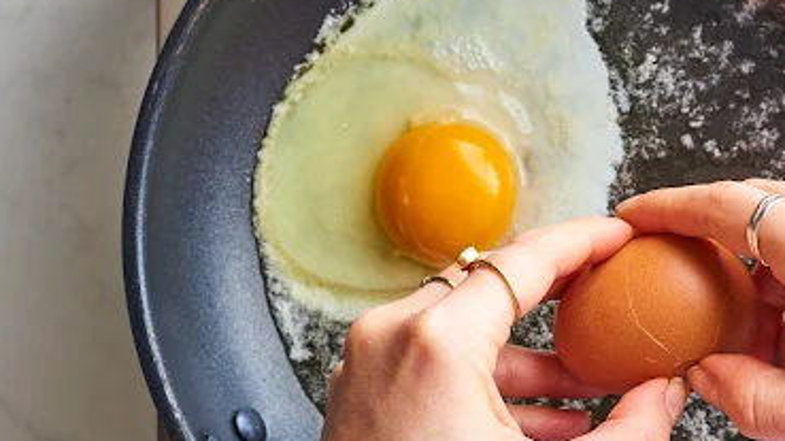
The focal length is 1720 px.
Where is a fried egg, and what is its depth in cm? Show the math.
Position in the image: (437, 133)
Edge pixels: (271, 269), (581, 9)
Size in the image = √((581 − 271)² + (269 − 9)²) = 405 px
Physical size ≈ 13.4 cm
Depth = focal length × physical size / size in the image = 1720 × 13.4 / 405 = 56.9 cm
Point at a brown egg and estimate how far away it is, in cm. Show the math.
Position in the image: (654, 312)
Edge pixels: (556, 344), (752, 280)
Size in the image = √((752 − 556)² + (344 − 280)²) = 206 px
Physical size ≈ 5.7 cm
Depth = focal length × physical size / size in the image = 1720 × 5.7 / 206 = 47.6 cm
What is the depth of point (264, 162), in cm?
57.0
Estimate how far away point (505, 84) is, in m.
0.57
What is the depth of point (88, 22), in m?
0.62
